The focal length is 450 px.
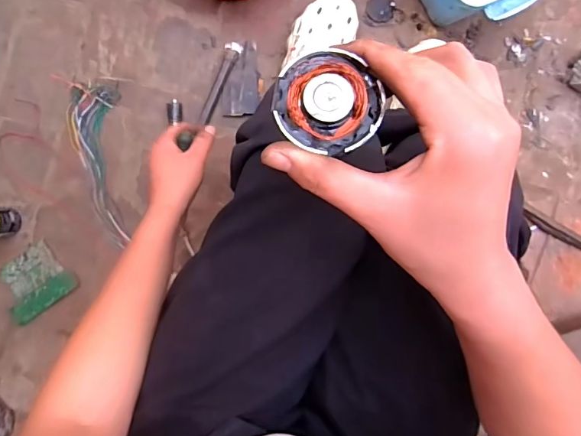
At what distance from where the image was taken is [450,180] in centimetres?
19.2

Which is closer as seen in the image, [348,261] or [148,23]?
[348,261]

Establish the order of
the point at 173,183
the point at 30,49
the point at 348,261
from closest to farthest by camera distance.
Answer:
the point at 348,261 → the point at 173,183 → the point at 30,49

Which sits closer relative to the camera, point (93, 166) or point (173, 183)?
point (173, 183)

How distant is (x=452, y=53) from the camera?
8.50 inches

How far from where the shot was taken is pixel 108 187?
795 mm

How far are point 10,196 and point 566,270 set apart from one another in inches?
39.56

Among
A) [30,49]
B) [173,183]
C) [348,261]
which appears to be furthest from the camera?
[30,49]

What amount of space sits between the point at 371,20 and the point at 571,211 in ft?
1.648

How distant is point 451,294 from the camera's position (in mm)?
227

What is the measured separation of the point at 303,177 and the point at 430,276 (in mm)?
79

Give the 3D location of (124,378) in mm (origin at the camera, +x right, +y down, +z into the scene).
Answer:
(-145, 136, 417)

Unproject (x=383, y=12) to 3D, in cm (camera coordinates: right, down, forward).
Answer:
(17.0, -37.7, 77.0)

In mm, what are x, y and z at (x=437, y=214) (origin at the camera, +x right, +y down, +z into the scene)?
(65, -3, 200)

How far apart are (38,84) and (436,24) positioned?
726mm

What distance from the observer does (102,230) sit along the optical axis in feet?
2.599

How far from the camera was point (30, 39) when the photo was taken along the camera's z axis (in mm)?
776

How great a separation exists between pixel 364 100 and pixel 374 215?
0.179ft

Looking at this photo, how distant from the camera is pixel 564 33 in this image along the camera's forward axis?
0.783 meters

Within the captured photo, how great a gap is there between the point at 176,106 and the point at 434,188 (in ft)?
2.126

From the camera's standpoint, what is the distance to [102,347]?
41.2 cm

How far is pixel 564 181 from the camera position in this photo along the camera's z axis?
2.668ft

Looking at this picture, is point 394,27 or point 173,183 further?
point 394,27
